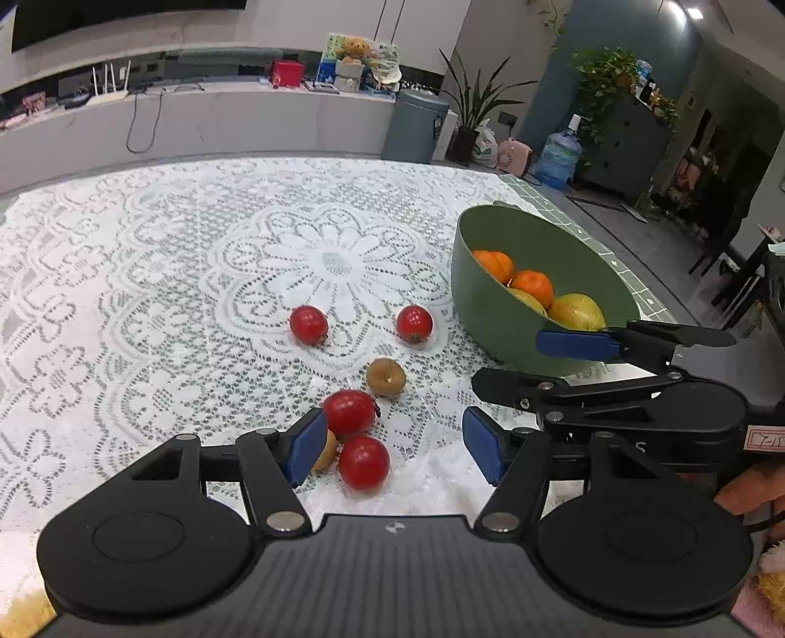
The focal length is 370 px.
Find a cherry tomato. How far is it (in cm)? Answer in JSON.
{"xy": [363, 462], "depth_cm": 19.6}
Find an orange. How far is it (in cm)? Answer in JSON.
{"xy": [533, 282], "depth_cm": 32.5}
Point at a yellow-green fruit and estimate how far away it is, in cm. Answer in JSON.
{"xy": [576, 311], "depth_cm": 30.8}
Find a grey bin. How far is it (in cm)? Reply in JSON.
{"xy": [418, 116], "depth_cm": 146.1}
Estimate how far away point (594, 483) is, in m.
0.067
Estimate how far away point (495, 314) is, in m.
0.269
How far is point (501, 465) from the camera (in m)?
0.097
